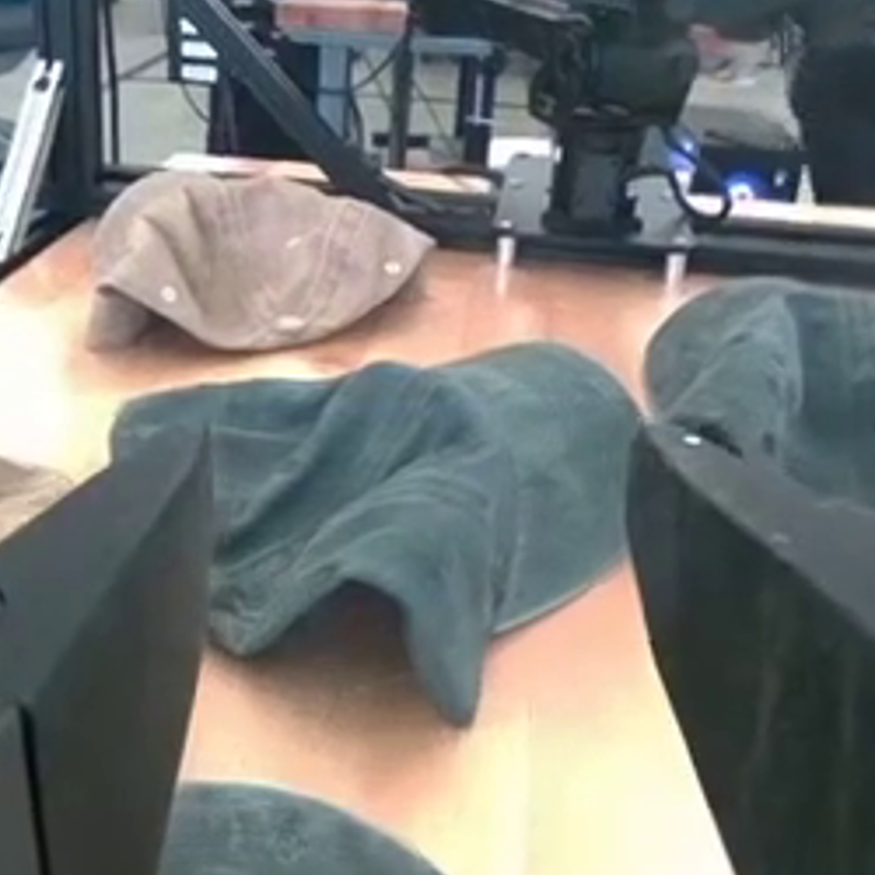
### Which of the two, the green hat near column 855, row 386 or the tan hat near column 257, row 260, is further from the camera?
From the camera's viewpoint, the farther of the green hat near column 855, row 386 and the tan hat near column 257, row 260 is the tan hat.

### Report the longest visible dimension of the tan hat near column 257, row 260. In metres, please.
A ruler laid along the tan hat near column 257, row 260 would read about 0.178 meters.

